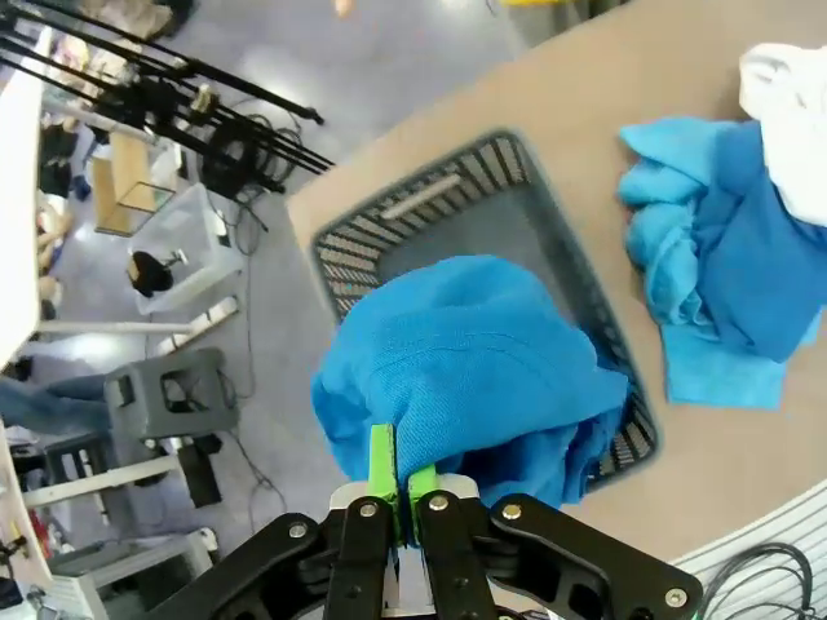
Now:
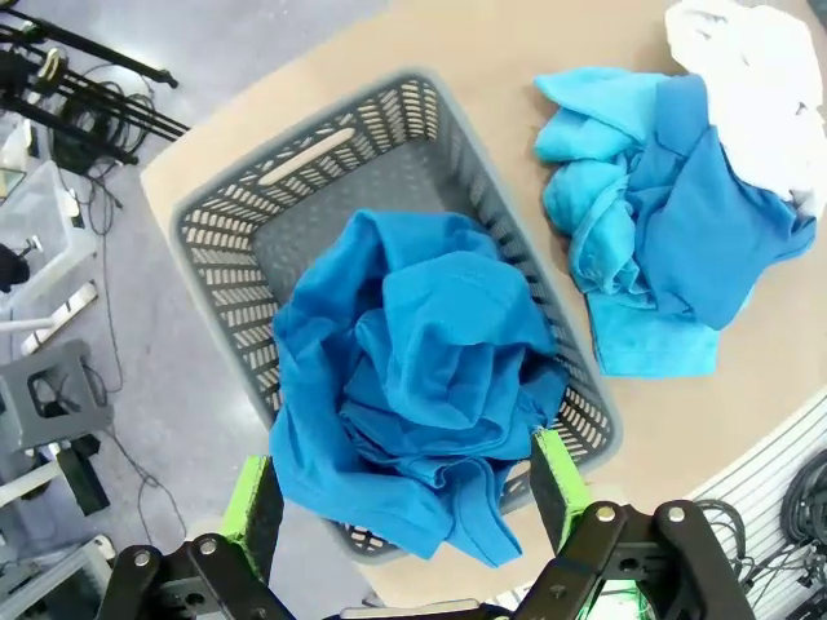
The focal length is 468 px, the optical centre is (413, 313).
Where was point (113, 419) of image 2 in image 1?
[238, 422]
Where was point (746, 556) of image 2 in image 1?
[810, 606]
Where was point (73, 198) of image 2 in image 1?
[220, 218]
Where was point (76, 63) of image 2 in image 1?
[226, 98]
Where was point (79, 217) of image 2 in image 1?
[226, 237]
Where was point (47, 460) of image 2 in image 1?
[166, 453]
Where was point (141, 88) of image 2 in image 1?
[288, 123]
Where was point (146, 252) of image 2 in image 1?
[288, 274]
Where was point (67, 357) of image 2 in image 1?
[202, 361]
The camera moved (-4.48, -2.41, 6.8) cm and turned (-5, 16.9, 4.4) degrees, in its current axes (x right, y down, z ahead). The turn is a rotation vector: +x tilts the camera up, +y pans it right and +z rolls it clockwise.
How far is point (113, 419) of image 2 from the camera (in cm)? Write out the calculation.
In image 1: (238, 422)
Lens distortion: too large to triangulate
Estimated depth ≈ 143.9 cm
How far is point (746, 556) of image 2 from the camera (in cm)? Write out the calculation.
In image 1: (810, 606)
Lens distortion: too large to triangulate
Estimated depth ≈ 55.6 cm
